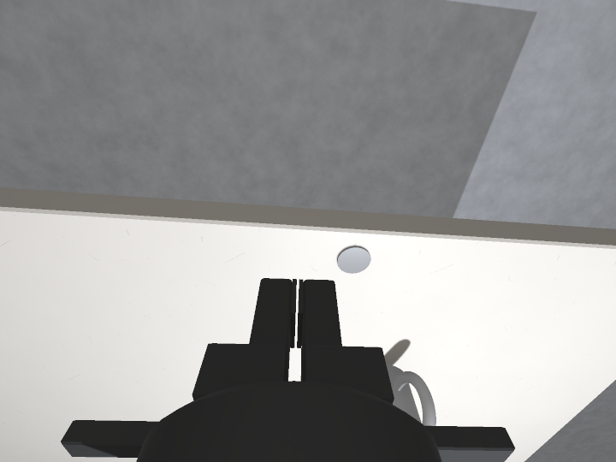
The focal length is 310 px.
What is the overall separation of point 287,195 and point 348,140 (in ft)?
0.856

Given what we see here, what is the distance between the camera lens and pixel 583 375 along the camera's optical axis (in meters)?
0.335

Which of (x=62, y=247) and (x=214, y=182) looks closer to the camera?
(x=62, y=247)

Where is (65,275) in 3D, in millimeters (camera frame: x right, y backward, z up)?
(-183, -234, -33)

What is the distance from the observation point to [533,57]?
0.828 meters

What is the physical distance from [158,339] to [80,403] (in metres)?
0.148

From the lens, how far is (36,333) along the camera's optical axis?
0.880 ft

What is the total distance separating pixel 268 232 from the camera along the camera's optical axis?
0.719 ft

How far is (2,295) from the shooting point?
0.797 feet

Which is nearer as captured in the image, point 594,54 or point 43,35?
point 43,35

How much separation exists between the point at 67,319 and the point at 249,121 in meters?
0.743

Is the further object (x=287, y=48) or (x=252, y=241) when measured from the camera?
(x=287, y=48)

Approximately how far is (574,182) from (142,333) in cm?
131.3

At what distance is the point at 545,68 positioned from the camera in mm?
844

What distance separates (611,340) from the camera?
30.2 centimetres

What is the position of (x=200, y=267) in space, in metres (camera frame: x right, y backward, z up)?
(-0.081, -0.234, -0.027)

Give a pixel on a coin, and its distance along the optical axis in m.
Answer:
(353, 259), 0.233 m

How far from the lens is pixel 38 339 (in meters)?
0.272
